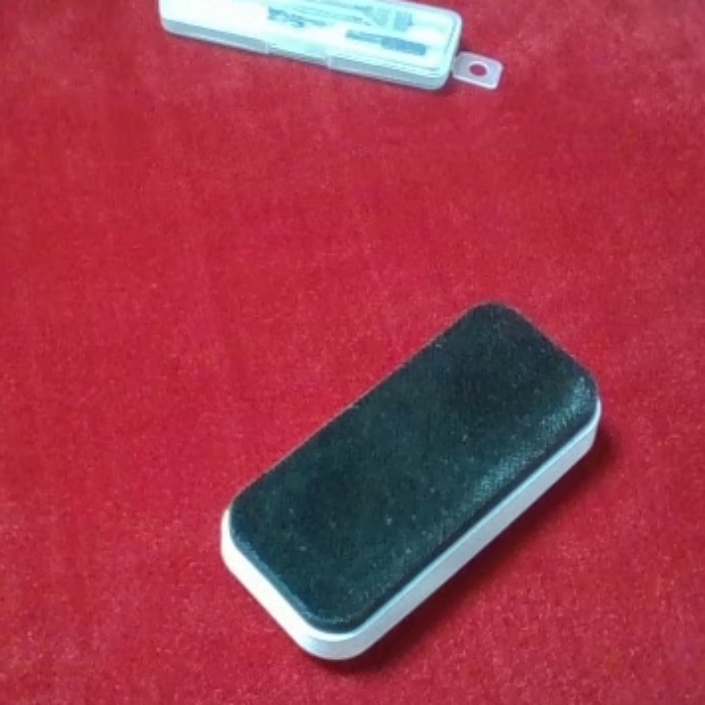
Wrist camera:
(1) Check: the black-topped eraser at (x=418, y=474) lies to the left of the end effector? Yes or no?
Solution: no
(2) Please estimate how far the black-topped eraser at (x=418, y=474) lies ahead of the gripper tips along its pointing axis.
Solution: approximately 22.1cm
